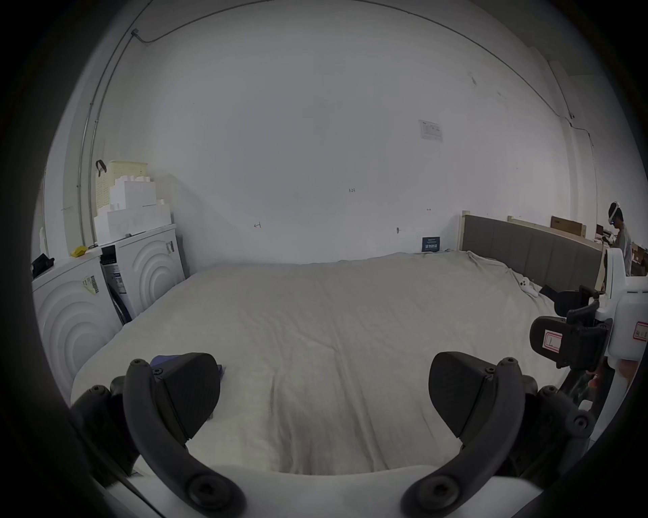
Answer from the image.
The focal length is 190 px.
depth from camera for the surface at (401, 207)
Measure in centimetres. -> That's 128.7 cm.
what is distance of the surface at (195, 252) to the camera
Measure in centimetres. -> Approximately 123.7 cm.
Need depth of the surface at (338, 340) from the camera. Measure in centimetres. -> Roughly 52.3 cm.
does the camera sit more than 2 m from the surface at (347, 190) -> no
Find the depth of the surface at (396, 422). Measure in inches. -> Somewhere near 10.6 in.
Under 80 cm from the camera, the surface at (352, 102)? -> no
